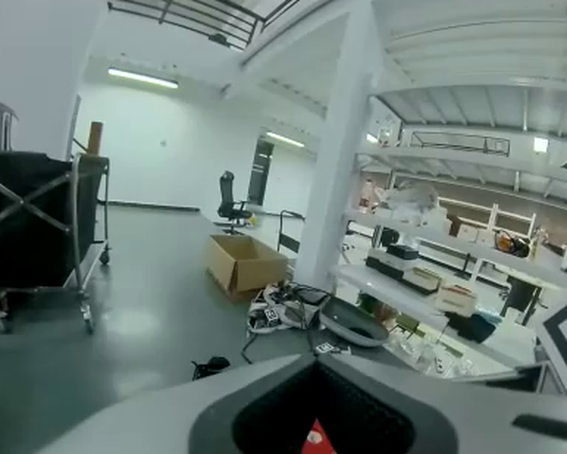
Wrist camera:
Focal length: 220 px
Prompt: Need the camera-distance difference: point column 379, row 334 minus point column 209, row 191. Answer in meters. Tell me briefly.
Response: Roughly -3.63 m.

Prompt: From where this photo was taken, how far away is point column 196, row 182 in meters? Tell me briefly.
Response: Roughly 4.59 m from the viewpoint.

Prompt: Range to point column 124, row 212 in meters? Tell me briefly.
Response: Depth: 3.48 m.

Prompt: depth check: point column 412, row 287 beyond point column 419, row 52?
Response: Nope

